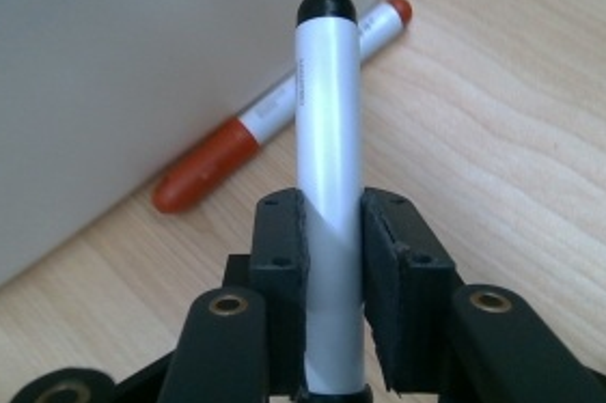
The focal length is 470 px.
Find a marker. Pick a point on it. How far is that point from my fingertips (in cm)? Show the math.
Where the fingertips would meet: pixel (327, 230), depth ~ 11.2 cm
Marker: pixel (326, 113), depth ~ 10.7 cm
Ahead = object depth - fingertip depth = 10.7 - 11.2 = -0.5 cm
Right of the fingertips ~ 0.0 cm
Down from the fingertips ~ -2.7 cm
Distance = sqrt(ahead**2 + right**2 + down**2) = sqrt((-0.5)**2 + 0.0**2 + (-2.7)**2) = 2.7 cm
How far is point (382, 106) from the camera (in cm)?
19.7
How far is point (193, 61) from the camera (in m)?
0.148
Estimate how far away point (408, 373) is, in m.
0.078
